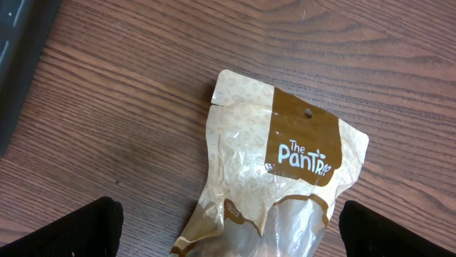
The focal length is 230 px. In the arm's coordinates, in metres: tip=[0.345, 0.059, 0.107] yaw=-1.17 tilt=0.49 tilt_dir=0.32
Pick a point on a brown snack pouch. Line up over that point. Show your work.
Brown snack pouch: at (287, 150)
Where the gripper would land: (223, 180)
Error right in the picture ≈ 0.044 m
Error up in the picture ≈ 0.022 m
Picture right, in the arm's axes = (cos(yaw), sin(yaw)) = (cos(-1.17), sin(-1.17)) = (0.390, -0.921)
Picture up, in the arm's axes = (-sin(yaw), cos(yaw)) = (0.921, 0.390)
Move = error right · picture right + error up · picture up = 0.044 · (0.390, -0.921) + 0.022 · (0.921, 0.390) = (0.037, -0.032) m
Target = tip + move = (0.345, 0.059) + (0.037, -0.032) = (0.382, 0.027) m
Distance to move = √(0.037² + (-0.032)²) = 0.049 m
Lined up already (within 0.02 m)? 0.049 ≥ 0.02, so no
